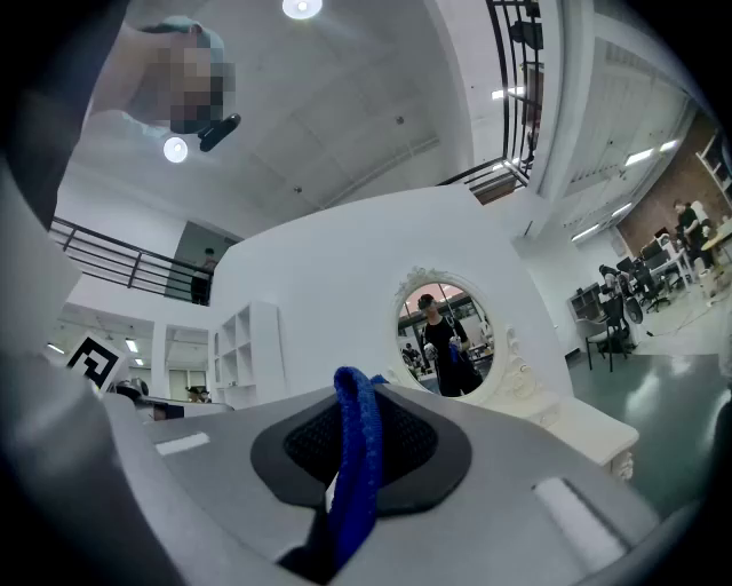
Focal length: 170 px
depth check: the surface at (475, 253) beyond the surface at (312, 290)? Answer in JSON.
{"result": false}

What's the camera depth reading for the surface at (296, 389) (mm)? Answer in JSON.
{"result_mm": 1122}

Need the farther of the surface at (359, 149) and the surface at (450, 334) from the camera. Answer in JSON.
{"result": "surface at (359, 149)"}

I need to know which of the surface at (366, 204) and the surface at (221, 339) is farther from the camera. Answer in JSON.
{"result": "surface at (221, 339)"}

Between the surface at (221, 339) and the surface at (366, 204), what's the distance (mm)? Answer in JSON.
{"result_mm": 1879}

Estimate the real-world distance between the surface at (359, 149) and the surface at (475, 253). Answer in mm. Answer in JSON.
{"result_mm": 4408}

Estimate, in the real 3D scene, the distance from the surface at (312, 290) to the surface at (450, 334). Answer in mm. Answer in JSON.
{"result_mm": 956}

